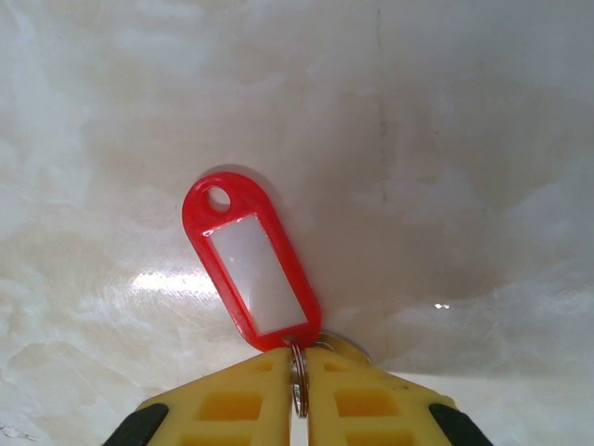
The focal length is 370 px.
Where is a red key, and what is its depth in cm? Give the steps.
Location: (250, 270)
Edges: (207, 176), (290, 341)
Span in pixels = √((290 - 207)² + (341 - 176)²) = 185 px
Physical span ≈ 4.6 cm
Distance from the camera = focal length × physical span / span in pixels = 370 × 4.6 / 185 = 9.2 cm
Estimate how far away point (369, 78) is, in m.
0.070
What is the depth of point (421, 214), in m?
0.078
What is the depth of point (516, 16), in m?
0.063
